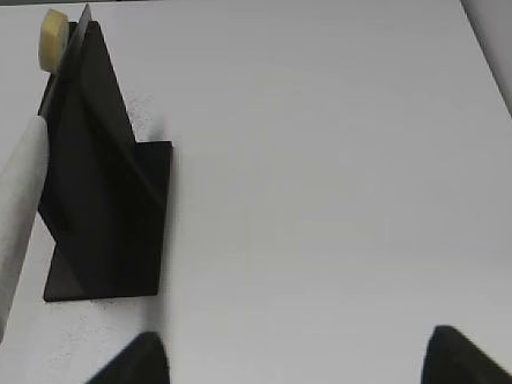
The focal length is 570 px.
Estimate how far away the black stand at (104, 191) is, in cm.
41.8
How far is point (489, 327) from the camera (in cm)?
39.4
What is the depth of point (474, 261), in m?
0.427
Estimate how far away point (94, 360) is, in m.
0.378
